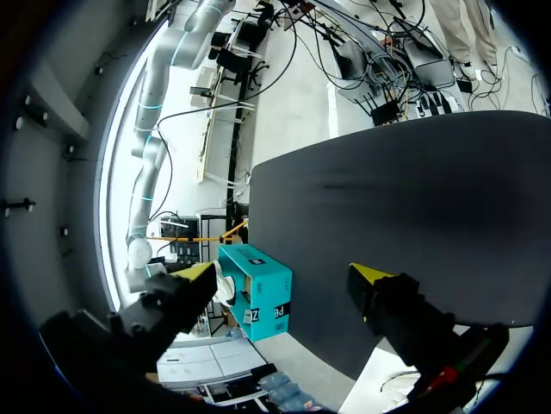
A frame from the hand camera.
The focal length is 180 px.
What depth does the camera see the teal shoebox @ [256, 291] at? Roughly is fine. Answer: Approximately 20 in.
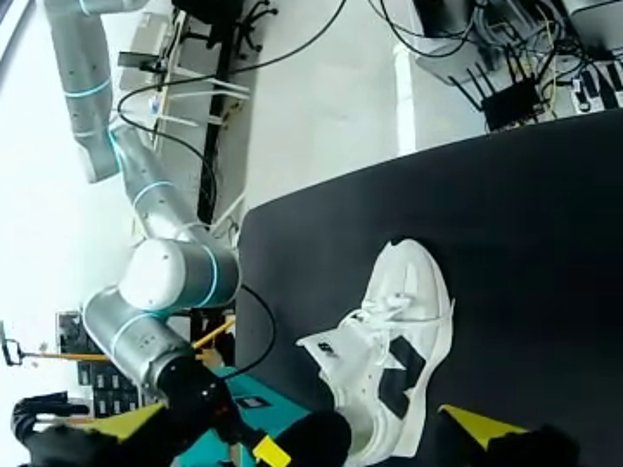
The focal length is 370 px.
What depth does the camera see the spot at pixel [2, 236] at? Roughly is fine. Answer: Approximately 91 in.
